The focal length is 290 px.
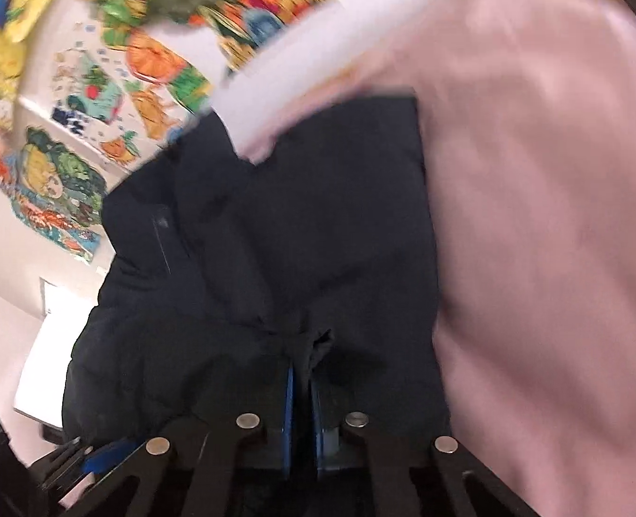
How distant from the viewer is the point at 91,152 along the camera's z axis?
41.2 cm

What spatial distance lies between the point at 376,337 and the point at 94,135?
0.576 meters

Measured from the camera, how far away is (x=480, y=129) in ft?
0.408

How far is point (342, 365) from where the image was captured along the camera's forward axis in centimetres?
12.1

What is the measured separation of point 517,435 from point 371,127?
168 mm

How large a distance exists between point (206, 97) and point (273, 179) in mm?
303

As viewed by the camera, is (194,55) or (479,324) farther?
(194,55)

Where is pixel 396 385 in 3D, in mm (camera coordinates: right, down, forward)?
(34, 53, 111)

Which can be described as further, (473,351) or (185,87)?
(185,87)

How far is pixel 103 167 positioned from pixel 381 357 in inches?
24.32

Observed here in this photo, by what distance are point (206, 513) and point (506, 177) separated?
6.27 inches

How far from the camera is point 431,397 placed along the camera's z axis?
0.349 feet

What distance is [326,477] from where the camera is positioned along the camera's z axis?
0.197 feet

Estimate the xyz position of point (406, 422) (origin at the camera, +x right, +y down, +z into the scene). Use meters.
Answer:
(0.038, 0.066, 0.101)

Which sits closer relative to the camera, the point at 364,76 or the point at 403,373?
the point at 403,373

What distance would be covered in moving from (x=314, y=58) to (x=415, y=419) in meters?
0.402

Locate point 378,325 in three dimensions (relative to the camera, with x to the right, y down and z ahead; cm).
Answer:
(2.8, 2.9, 12.5)

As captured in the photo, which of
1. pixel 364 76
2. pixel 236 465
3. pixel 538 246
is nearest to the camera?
pixel 236 465

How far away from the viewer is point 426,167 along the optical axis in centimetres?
14.8

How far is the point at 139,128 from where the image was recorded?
0.387 metres

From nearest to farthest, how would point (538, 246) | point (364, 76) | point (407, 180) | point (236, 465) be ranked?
point (236, 465) < point (538, 246) < point (407, 180) < point (364, 76)

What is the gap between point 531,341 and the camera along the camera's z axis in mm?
85

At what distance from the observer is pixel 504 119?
113 mm
